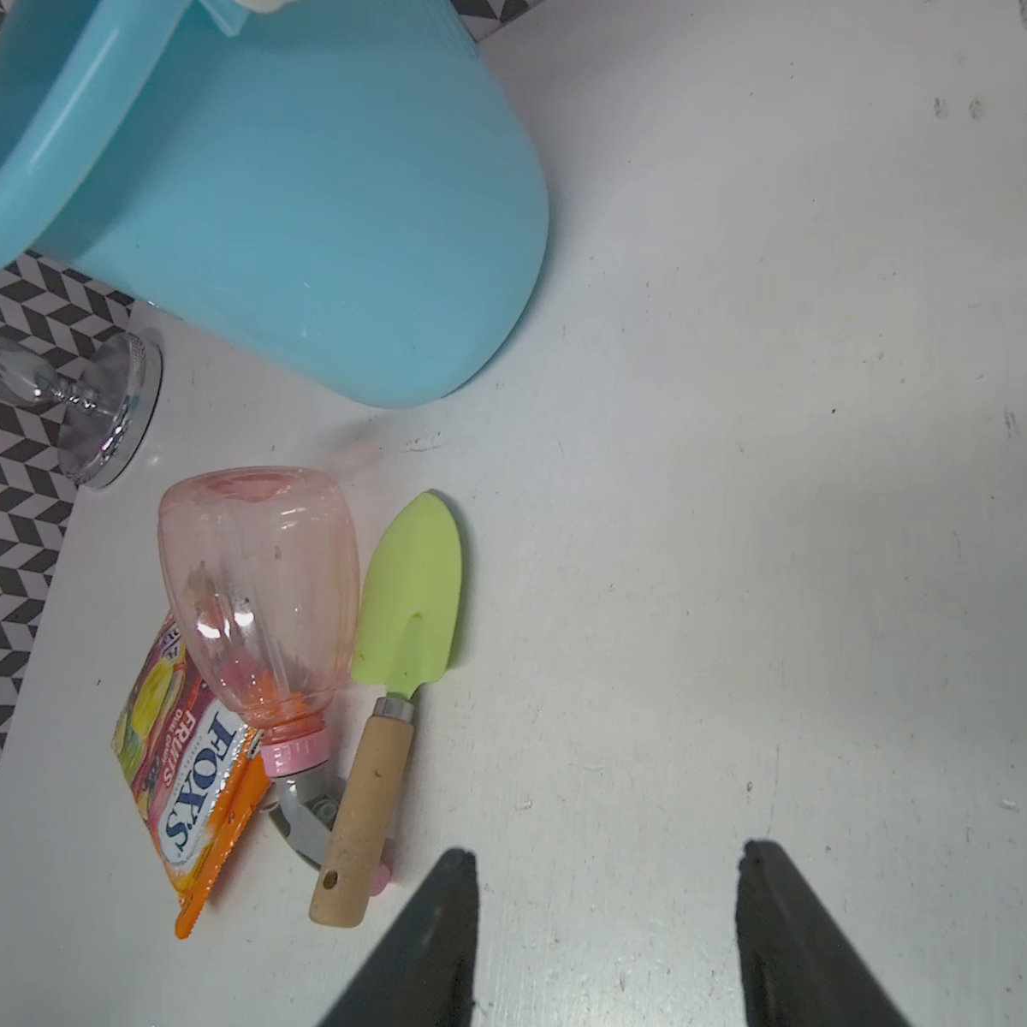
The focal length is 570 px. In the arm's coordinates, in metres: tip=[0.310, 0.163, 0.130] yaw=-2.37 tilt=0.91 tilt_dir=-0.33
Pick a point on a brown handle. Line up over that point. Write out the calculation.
Brown handle: pixel (384, 746)
Spot straight below the gripper: (743, 800)
Error right in the image ≈ -0.154 m
Error up in the image ≈ 0.012 m
Image right, in the arm's axes = (cos(yaw), sin(yaw)) = (cos(-2.37), sin(-2.37)) = (-0.717, -0.697)
Image up, in the arm's axes = (-sin(yaw), cos(yaw)) = (0.697, -0.717)
Move = error right * image right + error up * image up = -0.154 * (-0.717, -0.697) + 0.012 * (0.697, -0.717) = (0.119, 0.099) m
Target = tip + move = (0.310, 0.163) + (0.119, 0.099) = (0.429, 0.262) m
Distance to move = sqrt(0.119^2 + 0.099^2) = 0.155 m
Lined up before moving (within 0.02 m)? 0.155 >= 0.02, so no
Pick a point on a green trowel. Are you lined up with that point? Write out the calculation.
Green trowel: pixel (412, 583)
Spot straight below the gripper: (743, 800)
Error right in the image ≈ -0.152 m
Error up in the image ≈ 0.083 m
Image right, in the arm's axes = (cos(yaw), sin(yaw)) = (cos(-2.37), sin(-2.37)) = (-0.717, -0.697)
Image up, in the arm's axes = (-sin(yaw), cos(yaw)) = (0.697, -0.717)
Move = error right * image right + error up * image up = -0.152 * (-0.717, -0.697) + 0.083 * (0.697, -0.717) = (0.167, 0.046) m
Target = tip + move = (0.310, 0.163) + (0.167, 0.046) = (0.477, 0.209) m
Distance to move = sqrt(0.167^2 + 0.046^2) = 0.173 m
Lined up (within 0.02 m)? 0.173 >= 0.02, so no
